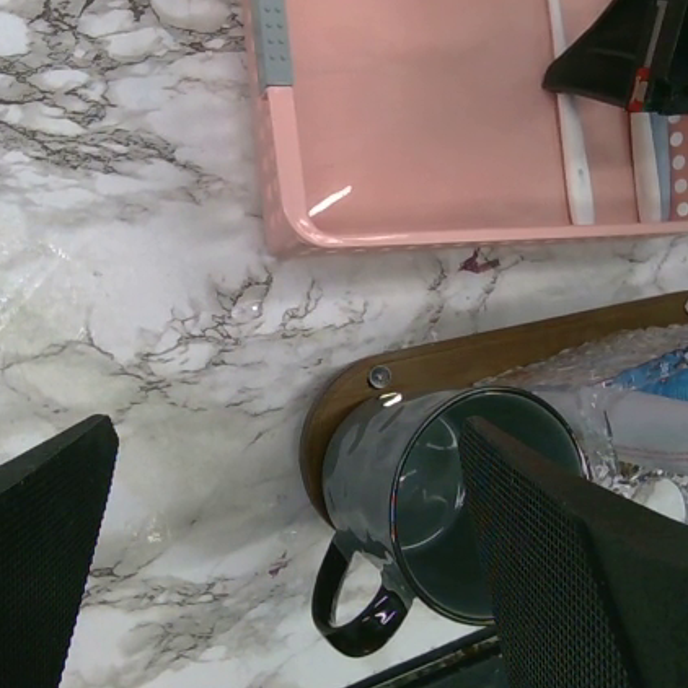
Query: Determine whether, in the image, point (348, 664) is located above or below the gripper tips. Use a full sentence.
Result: In the image, point (348, 664) is below the gripper tips.
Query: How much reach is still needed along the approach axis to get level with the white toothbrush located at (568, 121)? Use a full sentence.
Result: For the fingertips to be even with the white toothbrush located at (568, 121), the arm must advance 0.278 m.
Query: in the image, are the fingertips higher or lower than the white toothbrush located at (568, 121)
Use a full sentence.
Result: The fingertips are lower in the image.
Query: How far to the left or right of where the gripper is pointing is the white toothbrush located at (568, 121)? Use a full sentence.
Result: Centering the tool tip on the white toothbrush located at (568, 121) calls for a sideways translation of 0.163 m right.
